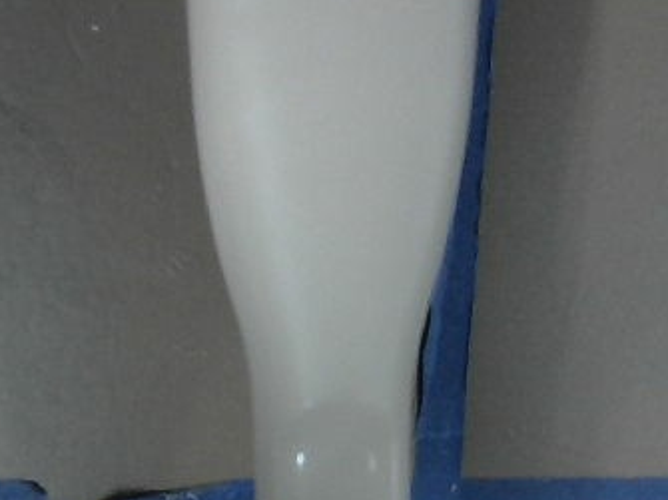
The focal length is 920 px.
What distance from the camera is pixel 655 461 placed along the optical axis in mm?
201

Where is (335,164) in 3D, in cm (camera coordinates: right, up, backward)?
(0.0, 1.2, -12.7)

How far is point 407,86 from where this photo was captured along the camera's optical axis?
12.9 cm

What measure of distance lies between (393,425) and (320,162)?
0.040 meters

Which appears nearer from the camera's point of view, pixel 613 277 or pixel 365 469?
pixel 365 469

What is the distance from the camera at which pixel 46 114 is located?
6.79 inches

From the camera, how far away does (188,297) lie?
18.3cm

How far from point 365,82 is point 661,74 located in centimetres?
7.9

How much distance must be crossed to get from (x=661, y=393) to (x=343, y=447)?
0.094 metres

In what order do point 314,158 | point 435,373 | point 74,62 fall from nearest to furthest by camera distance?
point 314,158 < point 74,62 < point 435,373

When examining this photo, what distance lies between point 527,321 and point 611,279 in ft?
0.060

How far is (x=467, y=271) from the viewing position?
0.187 m

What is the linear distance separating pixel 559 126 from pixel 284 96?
7.5cm

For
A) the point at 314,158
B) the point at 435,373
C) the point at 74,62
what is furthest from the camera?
the point at 435,373

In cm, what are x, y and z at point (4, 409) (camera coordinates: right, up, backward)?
(-6.8, -3.3, -18.5)

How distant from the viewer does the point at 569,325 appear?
19.2cm

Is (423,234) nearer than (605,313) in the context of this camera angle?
Yes

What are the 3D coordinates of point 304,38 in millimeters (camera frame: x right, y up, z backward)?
(-4, 28, -125)

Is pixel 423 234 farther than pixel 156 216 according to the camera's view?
No

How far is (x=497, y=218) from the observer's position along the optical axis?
18.5cm

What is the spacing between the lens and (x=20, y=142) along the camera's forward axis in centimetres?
17.3

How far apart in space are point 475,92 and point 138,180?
6.6 centimetres

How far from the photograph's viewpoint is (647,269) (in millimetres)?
190
